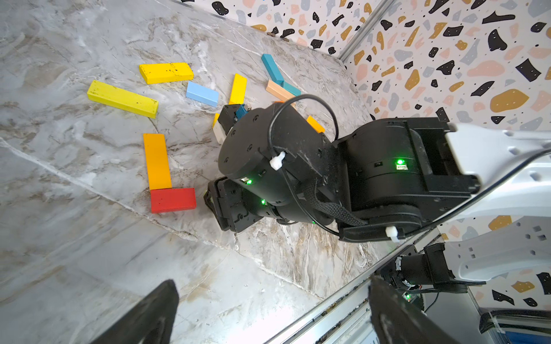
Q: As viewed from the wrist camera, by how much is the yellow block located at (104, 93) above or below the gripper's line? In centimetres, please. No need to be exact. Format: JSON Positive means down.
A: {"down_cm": -6}
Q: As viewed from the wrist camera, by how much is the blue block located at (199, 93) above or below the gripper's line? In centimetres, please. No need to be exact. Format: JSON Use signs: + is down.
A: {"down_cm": -6}
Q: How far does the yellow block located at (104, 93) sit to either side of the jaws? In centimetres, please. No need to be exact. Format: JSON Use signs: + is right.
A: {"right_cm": -26}
